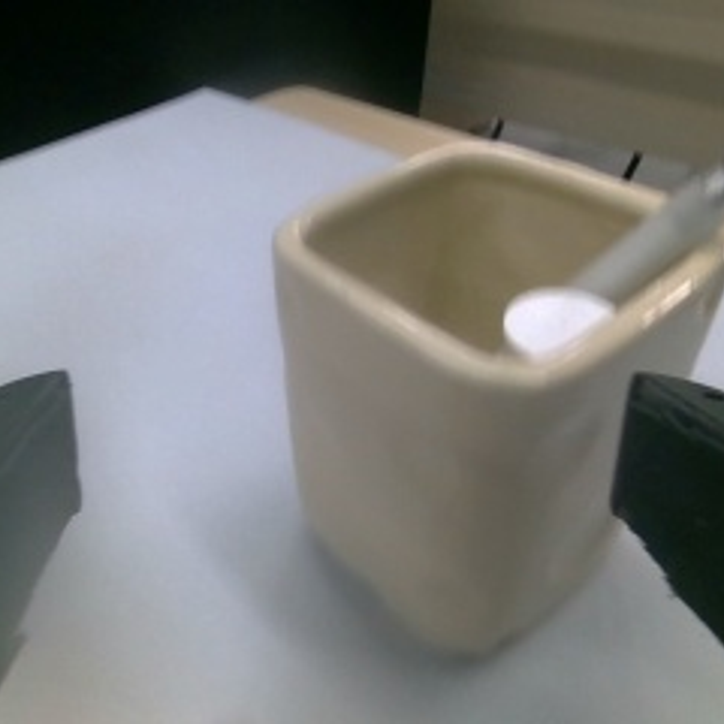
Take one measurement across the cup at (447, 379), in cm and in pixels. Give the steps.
Actual size ≈ 12.6 cm
Opposite edges: (354, 572), (554, 159)
Size in the image = √((554 - 354)² + (572 - 159)²) = 459 px
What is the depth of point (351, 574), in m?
0.204
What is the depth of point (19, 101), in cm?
70.8
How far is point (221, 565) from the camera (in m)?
0.210
